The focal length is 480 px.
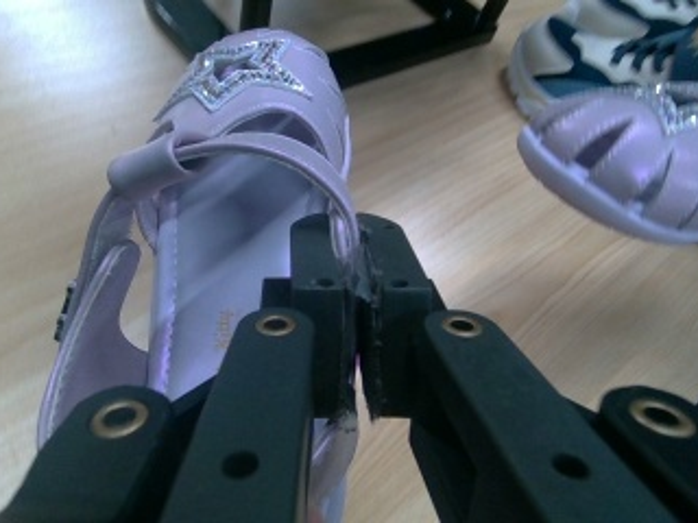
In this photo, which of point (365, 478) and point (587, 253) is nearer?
point (365, 478)

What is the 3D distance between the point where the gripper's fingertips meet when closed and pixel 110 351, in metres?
0.07

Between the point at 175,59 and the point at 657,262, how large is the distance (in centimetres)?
34.5

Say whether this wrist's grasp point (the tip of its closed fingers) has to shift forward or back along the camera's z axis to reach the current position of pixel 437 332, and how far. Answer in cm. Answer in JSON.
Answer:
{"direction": "back", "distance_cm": 3.2}

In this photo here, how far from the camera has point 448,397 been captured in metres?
0.07

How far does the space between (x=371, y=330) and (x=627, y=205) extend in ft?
0.49

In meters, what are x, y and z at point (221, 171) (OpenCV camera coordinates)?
(-0.035, -0.025, 0.128)

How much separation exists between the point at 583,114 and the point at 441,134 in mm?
151

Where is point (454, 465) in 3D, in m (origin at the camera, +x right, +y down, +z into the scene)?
(0.016, 0.030, 0.072)

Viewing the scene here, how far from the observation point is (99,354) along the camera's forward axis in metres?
0.11

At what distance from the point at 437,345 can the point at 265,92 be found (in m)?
0.10

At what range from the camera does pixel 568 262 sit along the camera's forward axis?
30.1 centimetres

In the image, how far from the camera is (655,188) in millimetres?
185

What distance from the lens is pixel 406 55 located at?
362mm

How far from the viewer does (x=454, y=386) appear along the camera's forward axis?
0.07 metres

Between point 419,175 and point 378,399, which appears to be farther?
point 419,175

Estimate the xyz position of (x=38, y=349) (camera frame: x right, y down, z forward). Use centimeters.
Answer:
(-13.1, 3.7, 18.9)

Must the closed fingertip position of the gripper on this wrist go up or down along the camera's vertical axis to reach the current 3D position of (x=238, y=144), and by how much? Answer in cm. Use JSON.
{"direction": "up", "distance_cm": 2.4}

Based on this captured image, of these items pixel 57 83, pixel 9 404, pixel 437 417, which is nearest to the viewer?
pixel 437 417

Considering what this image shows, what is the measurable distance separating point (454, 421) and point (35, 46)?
339 mm

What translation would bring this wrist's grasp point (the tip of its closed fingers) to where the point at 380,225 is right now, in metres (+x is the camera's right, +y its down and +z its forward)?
(0.011, -0.004, 0.009)

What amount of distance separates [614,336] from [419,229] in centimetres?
12.4

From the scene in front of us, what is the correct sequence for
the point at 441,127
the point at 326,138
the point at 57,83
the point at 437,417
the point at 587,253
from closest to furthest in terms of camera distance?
the point at 437,417 < the point at 326,138 < the point at 57,83 < the point at 587,253 < the point at 441,127

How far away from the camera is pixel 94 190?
0.780 ft

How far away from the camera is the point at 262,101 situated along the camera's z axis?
134mm

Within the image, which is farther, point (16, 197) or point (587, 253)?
point (587, 253)

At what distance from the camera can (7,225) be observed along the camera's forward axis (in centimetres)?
21.5
